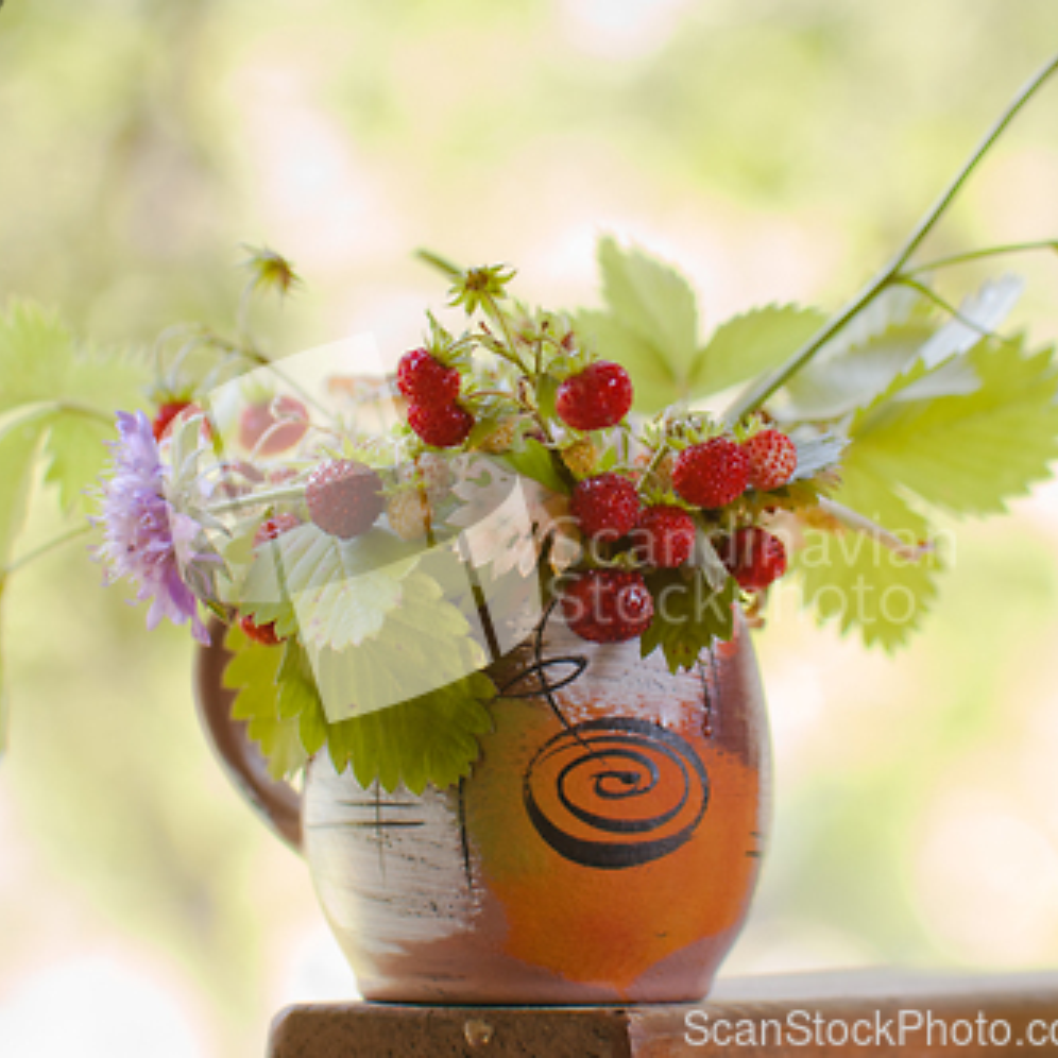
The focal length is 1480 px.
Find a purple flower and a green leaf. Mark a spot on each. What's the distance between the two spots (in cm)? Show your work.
Purple flower: at (148, 527), depth ≈ 22.1 cm
Green leaf: at (364, 737), depth ≈ 22.0 cm
Gap across the image ≈ 4.5 cm
Depth gap = 22.1 - 22.0 = 0.1 cm
Straight-line distance = √(gap across the image² + depth gap²) = √(4.5² + 0.1²) = 4.5 cm
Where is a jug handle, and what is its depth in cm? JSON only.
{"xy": [240, 747], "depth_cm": 28.2}
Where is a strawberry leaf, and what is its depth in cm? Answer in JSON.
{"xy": [868, 565], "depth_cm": 28.8}
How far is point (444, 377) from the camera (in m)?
0.217
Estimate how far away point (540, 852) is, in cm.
22.3
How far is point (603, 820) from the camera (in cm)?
22.4
